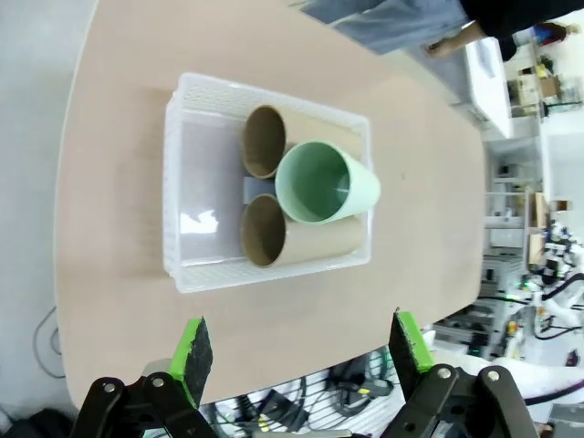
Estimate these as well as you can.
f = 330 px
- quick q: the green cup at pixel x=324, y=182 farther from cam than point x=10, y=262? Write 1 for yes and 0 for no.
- 0
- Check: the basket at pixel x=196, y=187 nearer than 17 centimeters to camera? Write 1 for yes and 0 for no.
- 0
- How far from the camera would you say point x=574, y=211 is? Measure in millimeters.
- 3287 millimeters.
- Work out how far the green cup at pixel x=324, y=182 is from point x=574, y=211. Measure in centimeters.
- 478.2 centimeters.
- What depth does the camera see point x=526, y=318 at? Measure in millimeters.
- 2195 millimeters.
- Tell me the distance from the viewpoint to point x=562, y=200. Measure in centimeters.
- 341.4 centimeters.
